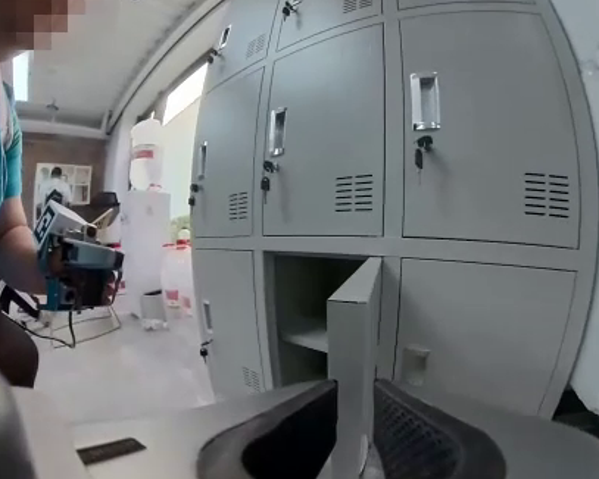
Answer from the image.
**Which is the closer of the two, the surface at (x=492, y=206) or the surface at (x=325, y=187)?**
In the depth comparison of the surface at (x=492, y=206) and the surface at (x=325, y=187), the closer one is the surface at (x=492, y=206).

**which of the surface at (x=483, y=147) and the surface at (x=405, y=106) does the camera see from farther away**
In this photo, of the surface at (x=483, y=147) and the surface at (x=405, y=106), the more distant one is the surface at (x=405, y=106).

**What depth does the camera see the surface at (x=356, y=74) at, in mm?**
The z-distance from the camera to the surface at (x=356, y=74) is 356 mm.

